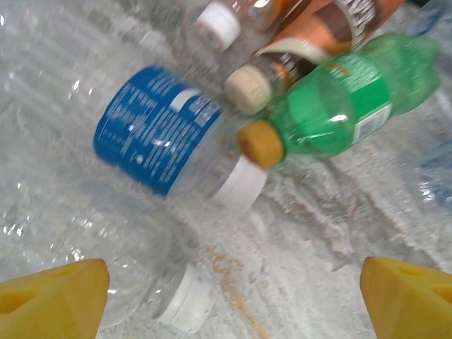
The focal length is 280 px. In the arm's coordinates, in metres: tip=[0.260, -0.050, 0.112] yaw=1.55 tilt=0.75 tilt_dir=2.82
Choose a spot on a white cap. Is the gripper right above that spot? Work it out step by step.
White cap: pixel (187, 302)
Going straight down, the gripper lands at: (194, 259)
Gap right in the picture ≈ -0.009 m
Gap up in the picture ≈ -0.018 m
Picture right, in the arm's axes = (cos(yaw), sin(yaw)) = (cos(1.55), sin(1.55)) = (0.021, 1.000)
Picture up, in the arm's axes = (-sin(yaw), cos(yaw)) = (-1.000, 0.021)
Move = gap right · picture right + gap up · picture up = -0.009 · (0.021, 1.000) + (-0.018) · (-1.000, 0.021) = (0.018, -0.009) m
New position = tip + move = (0.260, -0.050) + (0.018, -0.009) = (0.278, -0.059) m
Distance to move = √(0.018² + (-0.009)²) = 0.02012 m
Lined up (within 0.02 m)? 0.02012 ≥ 0.02, so no
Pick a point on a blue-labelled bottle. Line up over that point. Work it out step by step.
Blue-labelled bottle: pixel (159, 134)
Going straight down, the gripper lands at: (194, 259)
Gap right in the picture ≈ -0.027 m
Gap up in the picture ≈ 0.059 m
Picture right, in the arm's axes = (cos(yaw), sin(yaw)) = (cos(1.55), sin(1.55)) = (0.021, 1.000)
Picture up, in the arm's axes = (-sin(yaw), cos(yaw)) = (-1.000, 0.021)
Move = gap right · picture right + gap up · picture up = -0.027 · (0.021, 1.000) + 0.059 · (-1.000, 0.021) = (-0.060, -0.026) m
New position = tip + move = (0.260, -0.050) + (-0.060, -0.026) = (0.200, -0.076) m
Distance to move = √((-0.060)² + (-0.026)²) = 0.065 m
Lined up to begin with (within 0.02 m)? 0.065 ≥ 0.02, so no
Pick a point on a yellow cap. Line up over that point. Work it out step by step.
Yellow cap: pixel (261, 144)
Going straight down, the gripper lands at: (194, 259)
Gap right in the picture ≈ 0.032 m
Gap up in the picture ≈ 0.067 m
Picture right, in the arm's axes = (cos(yaw), sin(yaw)) = (cos(1.55), sin(1.55)) = (0.021, 1.000)
Picture up, in the arm's axes = (-sin(yaw), cos(yaw)) = (-1.000, 0.021)
Move = gap right · picture right + gap up · picture up = 0.032 · (0.021, 1.000) + 0.067 · (-1.000, 0.021) = (-0.066, 0.033) m
New position = tip + move = (0.260, -0.050) + (-0.066, 0.033) = (0.194, -0.017) m
Distance to move = √((-0.066)² + 0.033²) = 0.074 m
Lined up to begin with (within 0.02 m)? 0.074 ≥ 0.02, so no
